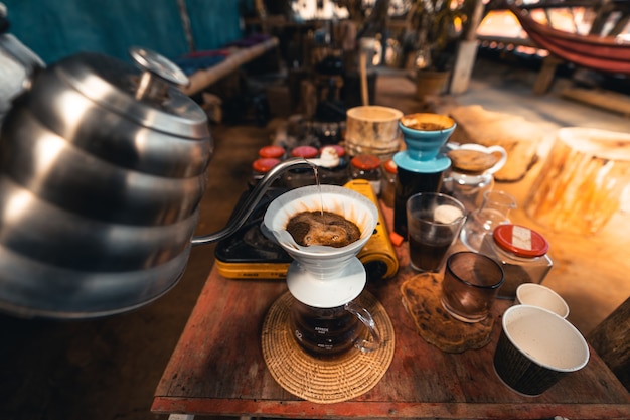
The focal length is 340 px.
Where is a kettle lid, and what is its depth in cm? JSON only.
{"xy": [137, 90], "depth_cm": 22.6}
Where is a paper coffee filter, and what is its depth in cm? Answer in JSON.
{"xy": [314, 203], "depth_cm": 36.6}
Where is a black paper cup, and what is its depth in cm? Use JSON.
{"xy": [537, 350], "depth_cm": 37.1}
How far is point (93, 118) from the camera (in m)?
0.207
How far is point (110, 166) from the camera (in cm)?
21.1
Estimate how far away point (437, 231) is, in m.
0.453
